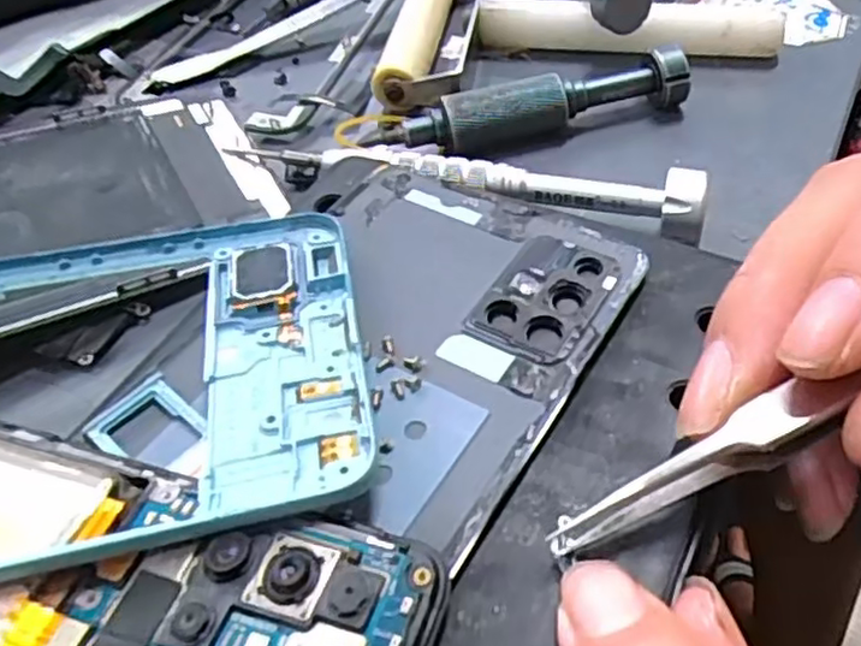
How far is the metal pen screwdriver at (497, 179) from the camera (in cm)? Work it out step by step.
Edges: (229, 148), (699, 240)
Real span across the line of sight: about 12.2 cm
Span in pixels = sqrt((699 - 229)^2 + (240 - 148)^2) = 479 px
Focal length: about 780 px
Depth = focal length * real span / span in pixels = 780 * 12.2 / 479 = 19.9 cm
